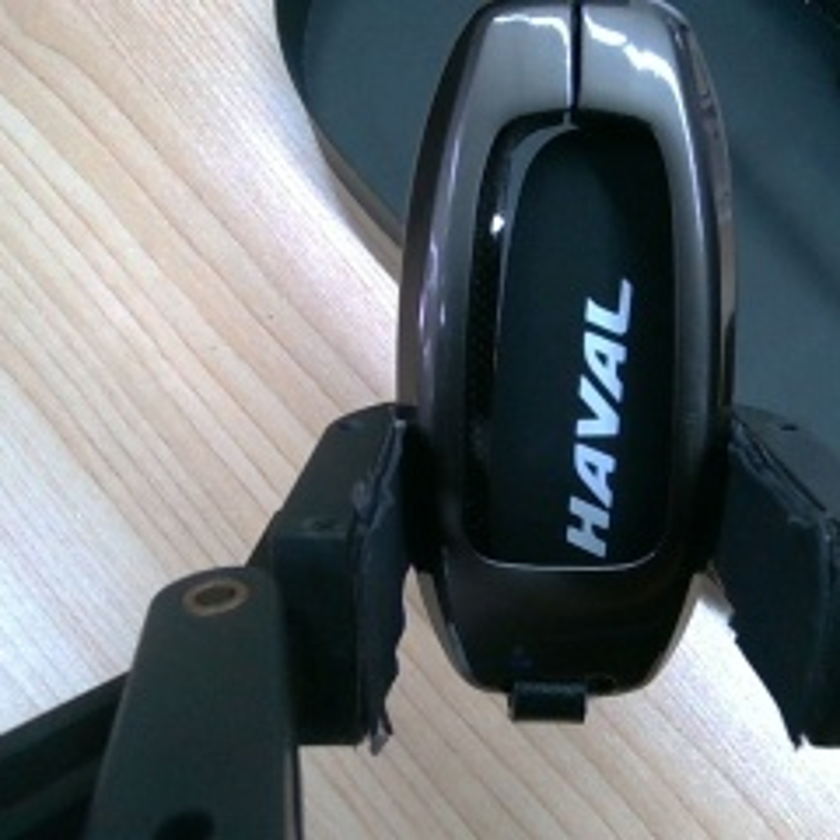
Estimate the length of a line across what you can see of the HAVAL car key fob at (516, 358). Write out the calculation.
Actual size ≈ 3.8 cm
Opposite edges: (400, 358), (722, 358)
Apparent size = 722 - 400 = 322 px
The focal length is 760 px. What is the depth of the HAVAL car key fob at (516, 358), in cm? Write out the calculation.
Depth = focal length × actual size / apparent size = 760 × 3.8 / 322 = 9.0 cm
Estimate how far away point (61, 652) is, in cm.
20.3
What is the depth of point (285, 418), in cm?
21.6
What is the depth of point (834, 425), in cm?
21.7
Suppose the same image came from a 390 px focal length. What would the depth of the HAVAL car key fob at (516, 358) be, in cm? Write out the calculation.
Depth = focal length × actual size / apparent size = 390 × 3.8 / 322 = 4.6 cm
